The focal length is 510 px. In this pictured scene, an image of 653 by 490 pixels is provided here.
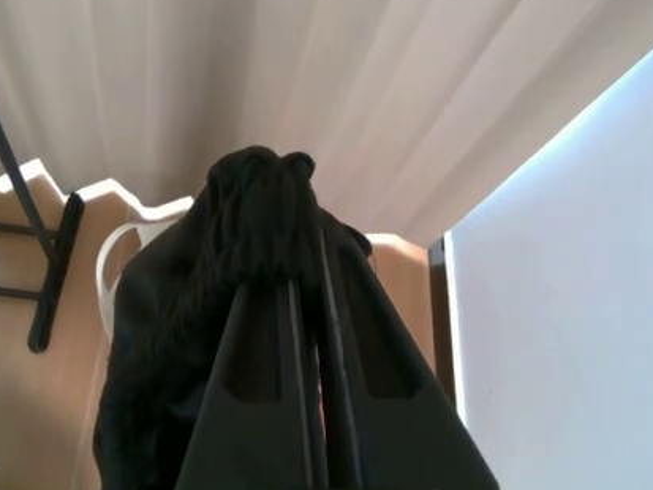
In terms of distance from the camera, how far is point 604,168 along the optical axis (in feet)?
3.113

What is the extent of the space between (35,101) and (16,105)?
5.0 cm

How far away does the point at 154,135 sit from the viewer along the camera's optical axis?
104.8 cm

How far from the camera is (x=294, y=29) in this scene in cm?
83.7

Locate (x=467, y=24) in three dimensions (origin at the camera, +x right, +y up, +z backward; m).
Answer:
(0.220, 0.349, -0.850)

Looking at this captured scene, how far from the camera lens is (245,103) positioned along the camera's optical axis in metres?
0.978

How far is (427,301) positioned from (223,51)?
0.906 metres

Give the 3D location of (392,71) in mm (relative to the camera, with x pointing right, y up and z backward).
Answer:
(115, 307, -938)

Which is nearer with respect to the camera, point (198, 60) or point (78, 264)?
point (198, 60)

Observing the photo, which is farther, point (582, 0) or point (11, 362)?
point (11, 362)

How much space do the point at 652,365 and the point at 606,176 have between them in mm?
327

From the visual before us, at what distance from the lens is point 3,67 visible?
92.6 centimetres

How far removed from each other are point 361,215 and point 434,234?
0.217 meters

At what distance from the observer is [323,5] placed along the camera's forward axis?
80.2 cm

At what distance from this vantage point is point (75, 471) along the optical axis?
3.334 feet

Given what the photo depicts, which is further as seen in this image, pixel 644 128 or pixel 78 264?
pixel 78 264

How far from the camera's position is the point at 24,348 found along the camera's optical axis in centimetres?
109.1

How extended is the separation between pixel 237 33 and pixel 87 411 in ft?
2.750

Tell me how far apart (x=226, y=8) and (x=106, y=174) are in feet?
2.134

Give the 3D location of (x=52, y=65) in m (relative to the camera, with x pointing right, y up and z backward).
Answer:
(-0.515, 0.340, -0.918)

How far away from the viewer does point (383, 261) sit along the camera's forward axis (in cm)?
149.9
